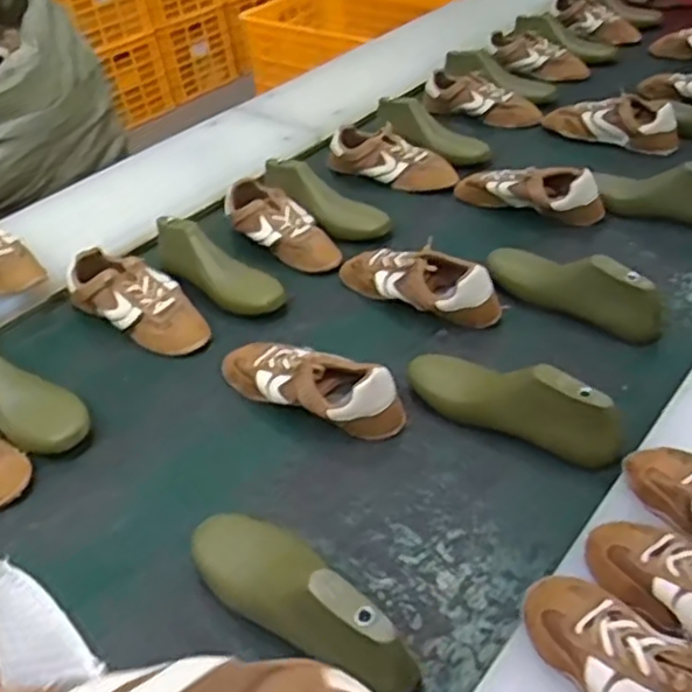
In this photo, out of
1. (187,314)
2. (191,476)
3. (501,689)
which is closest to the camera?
(501,689)

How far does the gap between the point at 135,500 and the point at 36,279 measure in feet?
1.459

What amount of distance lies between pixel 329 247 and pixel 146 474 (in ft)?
1.526

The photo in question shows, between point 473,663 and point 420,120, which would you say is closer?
point 473,663

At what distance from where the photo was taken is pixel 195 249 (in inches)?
46.33

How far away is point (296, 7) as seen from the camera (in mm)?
2650

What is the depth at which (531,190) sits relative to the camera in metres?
1.230

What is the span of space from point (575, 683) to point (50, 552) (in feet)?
1.779

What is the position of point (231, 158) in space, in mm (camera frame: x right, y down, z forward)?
(-218, -361, 1506)

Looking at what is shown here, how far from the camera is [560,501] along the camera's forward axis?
817 millimetres

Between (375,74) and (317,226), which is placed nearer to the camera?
(317,226)

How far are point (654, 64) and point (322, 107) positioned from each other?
82.5 cm

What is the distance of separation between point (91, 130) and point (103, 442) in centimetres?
85.1

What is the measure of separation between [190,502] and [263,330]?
305mm

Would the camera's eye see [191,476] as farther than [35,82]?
No

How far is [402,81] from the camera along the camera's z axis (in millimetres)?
1728

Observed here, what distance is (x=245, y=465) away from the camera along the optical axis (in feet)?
3.053

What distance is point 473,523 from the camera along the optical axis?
818 millimetres

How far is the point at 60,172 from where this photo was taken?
150.5 centimetres

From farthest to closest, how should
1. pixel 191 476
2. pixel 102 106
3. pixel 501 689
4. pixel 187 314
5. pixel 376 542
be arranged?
pixel 102 106 → pixel 187 314 → pixel 191 476 → pixel 376 542 → pixel 501 689

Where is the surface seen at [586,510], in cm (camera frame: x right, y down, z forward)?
(24.6, 16.8, 79.9)

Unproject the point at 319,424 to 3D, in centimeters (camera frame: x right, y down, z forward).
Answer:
(-3.0, 9.1, 94.4)

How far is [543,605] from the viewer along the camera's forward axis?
65.2cm
